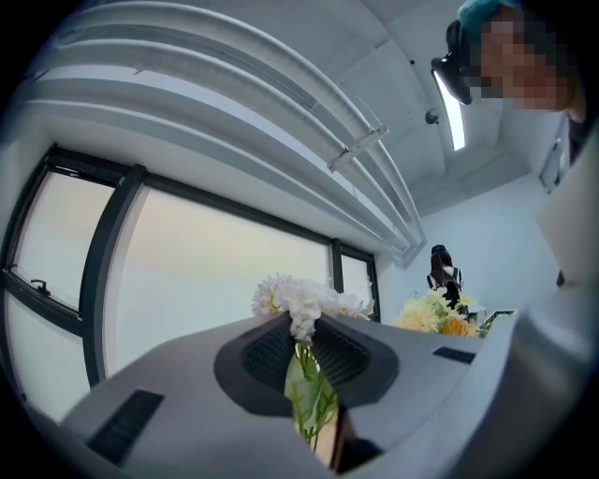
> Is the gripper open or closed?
Closed on a flower stem
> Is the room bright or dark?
Bright
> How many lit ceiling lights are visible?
There is one lit ceiling light visible.
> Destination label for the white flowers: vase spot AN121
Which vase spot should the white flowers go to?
The white flowers should go to vase spot AN121.
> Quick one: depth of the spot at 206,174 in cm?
about 63.7 centimeters
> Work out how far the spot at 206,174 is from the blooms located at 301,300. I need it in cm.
about 83.8 centimeters
